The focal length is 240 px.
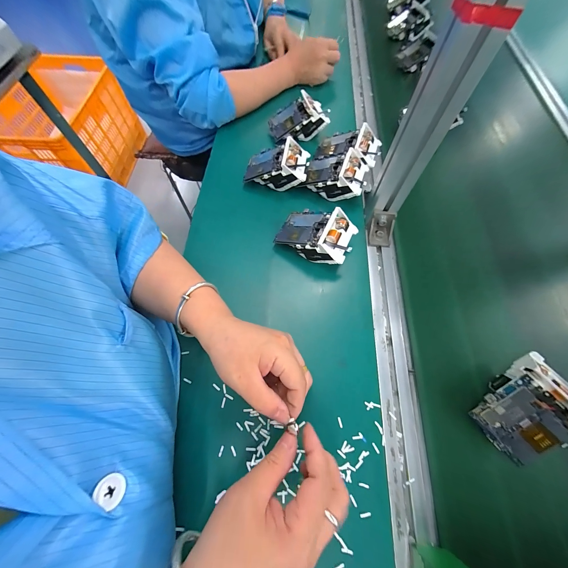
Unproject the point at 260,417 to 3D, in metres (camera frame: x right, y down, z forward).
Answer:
(-0.029, 0.167, 0.302)

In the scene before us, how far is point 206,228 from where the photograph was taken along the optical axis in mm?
435

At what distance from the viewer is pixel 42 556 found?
0.13 m

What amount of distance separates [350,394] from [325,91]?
66.9 centimetres

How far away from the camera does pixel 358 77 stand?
24.10 inches

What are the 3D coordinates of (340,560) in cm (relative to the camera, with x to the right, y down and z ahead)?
(5.8, 28.2, 24.7)

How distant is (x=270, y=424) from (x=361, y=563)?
0.510 ft

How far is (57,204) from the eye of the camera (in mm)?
196

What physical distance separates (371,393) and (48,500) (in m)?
0.30

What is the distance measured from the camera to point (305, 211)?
39.9 cm

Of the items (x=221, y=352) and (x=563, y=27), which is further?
(x=563, y=27)

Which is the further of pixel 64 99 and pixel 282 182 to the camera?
pixel 64 99

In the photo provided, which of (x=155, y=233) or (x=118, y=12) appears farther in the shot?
(x=118, y=12)

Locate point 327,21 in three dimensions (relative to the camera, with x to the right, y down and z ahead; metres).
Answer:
(0.140, -0.838, 0.780)

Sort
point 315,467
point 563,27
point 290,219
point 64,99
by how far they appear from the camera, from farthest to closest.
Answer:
point 64,99, point 563,27, point 290,219, point 315,467

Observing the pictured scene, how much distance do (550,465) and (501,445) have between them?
0.04 metres

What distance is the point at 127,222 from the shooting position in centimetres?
27.9

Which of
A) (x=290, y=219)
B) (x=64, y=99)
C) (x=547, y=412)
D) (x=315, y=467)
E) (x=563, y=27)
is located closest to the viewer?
(x=315, y=467)

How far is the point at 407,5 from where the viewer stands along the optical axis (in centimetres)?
67.4

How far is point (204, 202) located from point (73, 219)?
0.918 ft

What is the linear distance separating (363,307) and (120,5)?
64.8 centimetres

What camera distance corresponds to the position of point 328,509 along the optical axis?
0.589 ft

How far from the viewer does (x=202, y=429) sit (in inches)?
11.69
